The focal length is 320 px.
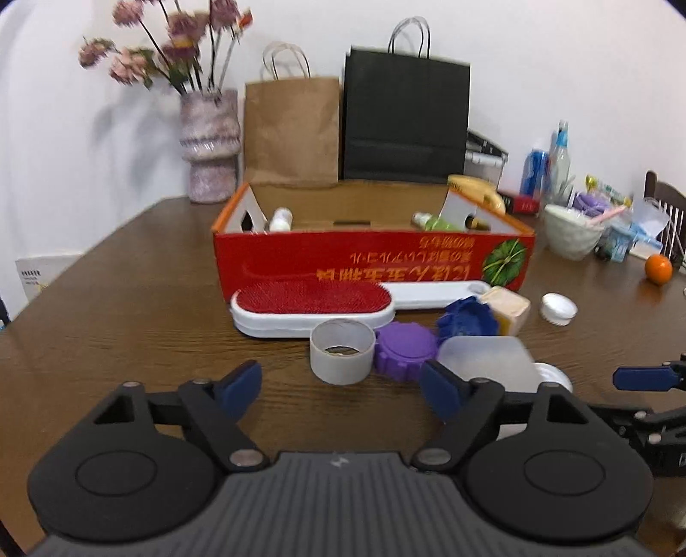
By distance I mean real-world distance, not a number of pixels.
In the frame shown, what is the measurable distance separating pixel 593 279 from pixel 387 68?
20.91 inches

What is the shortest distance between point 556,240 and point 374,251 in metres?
0.382

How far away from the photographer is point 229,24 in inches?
15.72

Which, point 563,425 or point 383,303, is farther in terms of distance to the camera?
point 383,303

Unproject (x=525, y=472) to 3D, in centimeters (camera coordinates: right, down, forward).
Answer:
(3.7, 3.8, 4.8)

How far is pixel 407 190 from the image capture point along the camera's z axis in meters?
0.491

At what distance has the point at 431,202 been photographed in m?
0.505

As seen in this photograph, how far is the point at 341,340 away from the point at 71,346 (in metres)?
0.249

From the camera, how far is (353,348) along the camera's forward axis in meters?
0.238

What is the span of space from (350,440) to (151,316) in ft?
0.710

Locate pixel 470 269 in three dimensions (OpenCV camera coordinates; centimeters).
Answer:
(13.3, -1.7, 30.9)

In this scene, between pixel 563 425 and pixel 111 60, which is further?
pixel 111 60

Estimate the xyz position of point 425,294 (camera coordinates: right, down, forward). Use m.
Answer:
(0.076, 0.009, 0.282)

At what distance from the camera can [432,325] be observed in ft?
0.899

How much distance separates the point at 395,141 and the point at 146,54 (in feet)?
1.827

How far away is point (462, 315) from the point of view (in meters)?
0.223

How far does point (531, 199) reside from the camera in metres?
0.685

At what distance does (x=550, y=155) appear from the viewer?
686 millimetres

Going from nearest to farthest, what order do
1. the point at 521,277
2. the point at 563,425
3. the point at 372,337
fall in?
1. the point at 563,425
2. the point at 372,337
3. the point at 521,277

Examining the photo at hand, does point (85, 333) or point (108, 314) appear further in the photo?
point (108, 314)

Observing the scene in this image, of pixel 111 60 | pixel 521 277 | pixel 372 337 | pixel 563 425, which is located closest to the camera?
pixel 563 425

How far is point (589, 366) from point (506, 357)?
13.6 centimetres

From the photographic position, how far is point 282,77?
597 mm
